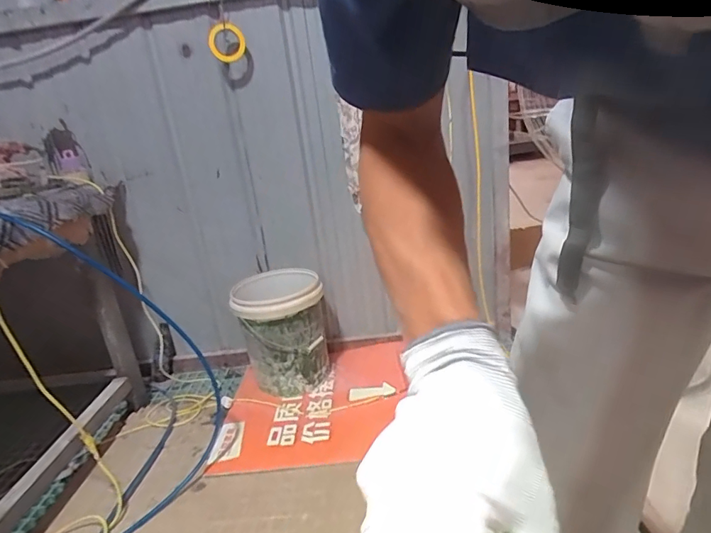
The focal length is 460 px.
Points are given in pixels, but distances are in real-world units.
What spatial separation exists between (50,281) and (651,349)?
5.495 ft

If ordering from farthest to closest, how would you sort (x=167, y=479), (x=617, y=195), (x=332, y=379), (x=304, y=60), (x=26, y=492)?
1. (x=332, y=379)
2. (x=304, y=60)
3. (x=167, y=479)
4. (x=26, y=492)
5. (x=617, y=195)

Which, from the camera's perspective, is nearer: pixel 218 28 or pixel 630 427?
pixel 630 427

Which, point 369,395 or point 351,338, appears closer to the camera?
point 369,395

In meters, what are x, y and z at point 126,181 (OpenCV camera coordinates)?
(-0.835, -0.310, 1.670)

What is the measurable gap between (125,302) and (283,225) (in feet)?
2.062

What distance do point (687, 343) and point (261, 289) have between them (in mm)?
1350

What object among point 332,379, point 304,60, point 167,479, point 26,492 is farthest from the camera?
point 332,379

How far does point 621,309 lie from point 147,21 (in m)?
1.579

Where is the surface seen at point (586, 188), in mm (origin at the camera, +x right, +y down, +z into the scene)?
(244, -82, 484)

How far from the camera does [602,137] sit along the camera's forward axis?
46.1 cm

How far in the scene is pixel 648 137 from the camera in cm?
43.8

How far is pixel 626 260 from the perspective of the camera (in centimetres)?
47.7

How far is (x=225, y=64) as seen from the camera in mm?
1496

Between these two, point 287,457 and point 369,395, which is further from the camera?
point 369,395

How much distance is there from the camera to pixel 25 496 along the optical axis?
1148 millimetres

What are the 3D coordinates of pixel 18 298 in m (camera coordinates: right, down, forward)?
(-1.051, 0.098, 1.425)

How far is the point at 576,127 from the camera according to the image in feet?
1.566

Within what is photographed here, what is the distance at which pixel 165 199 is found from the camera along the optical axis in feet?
5.576

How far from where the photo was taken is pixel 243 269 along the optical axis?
5.976 feet

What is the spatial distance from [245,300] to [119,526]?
725 millimetres

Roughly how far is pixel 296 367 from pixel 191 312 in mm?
454

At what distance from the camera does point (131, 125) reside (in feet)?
5.317
